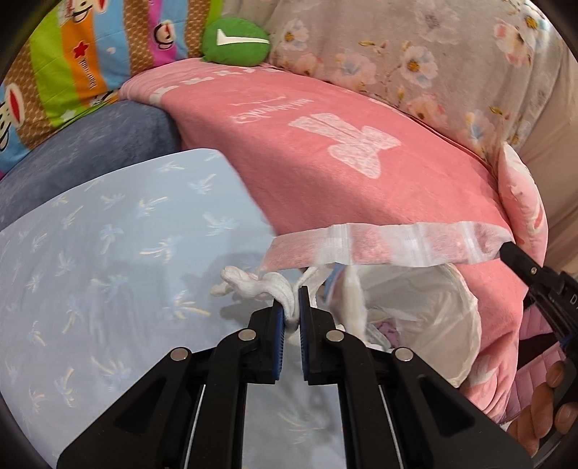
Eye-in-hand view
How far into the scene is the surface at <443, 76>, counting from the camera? The surface at <443, 76> sits about 52.2 cm away.
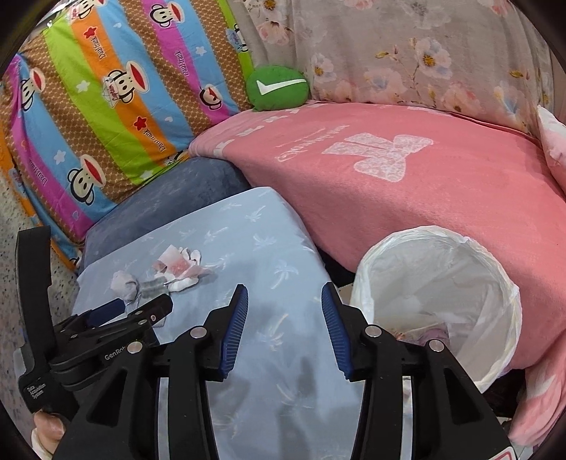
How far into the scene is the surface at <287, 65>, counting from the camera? The surface at <287, 65> sits about 98.1 cm away.
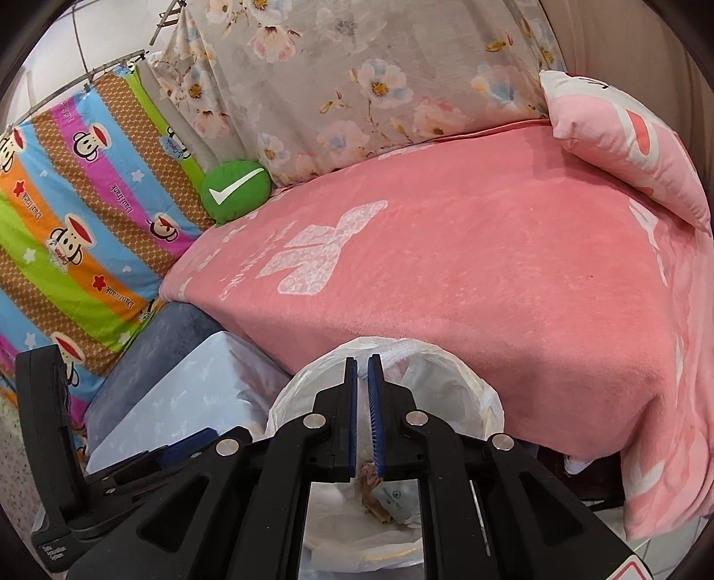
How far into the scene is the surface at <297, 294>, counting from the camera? The surface at <297, 294> sits about 42.4 cm away.
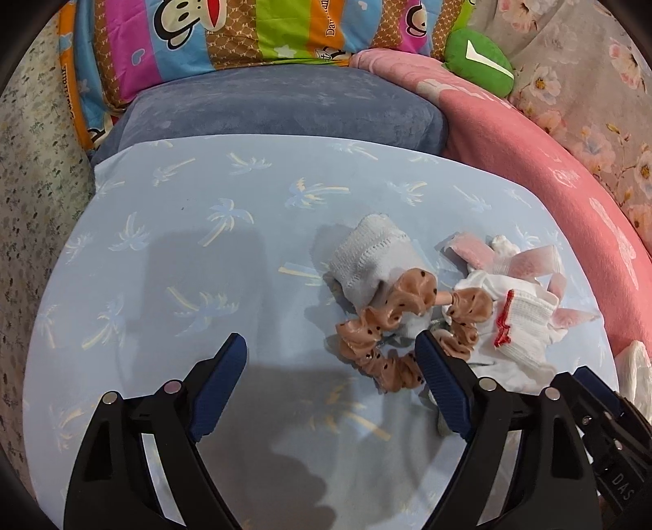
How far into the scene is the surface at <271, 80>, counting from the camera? The surface at <271, 80> sits about 44.7 cm away.
